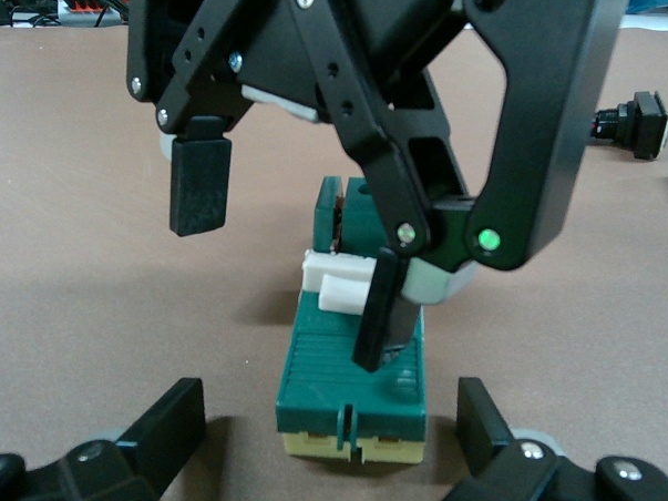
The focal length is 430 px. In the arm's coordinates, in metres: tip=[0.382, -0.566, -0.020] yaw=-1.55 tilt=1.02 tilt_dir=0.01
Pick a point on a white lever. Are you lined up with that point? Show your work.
White lever: pixel (342, 284)
Where the gripper would land, going straight down: (331, 403)
Gap right in the picture ≈ 0.005 m
Gap up in the picture ≈ 0.007 m
Picture right, in the arm's axes = (cos(yaw), sin(yaw)) = (cos(-1.55), sin(-1.55)) = (0.021, -1.000)
Picture up, in the arm's axes = (-sin(yaw), cos(yaw)) = (1.000, 0.021)
Move = gap right × picture right + gap up × picture up = 0.005 × (0.021, -1.000) + 0.007 × (1.000, 0.021) = (0.007, -0.005) m
Goal = tip + move = (0.382, -0.566) + (0.007, -0.005) = (0.389, -0.571) m
Length of the move = √(0.007² + (-0.005)²) = 0.009 m
Lined up (within 0.02 m)? 0.009 < 0.02, so yes
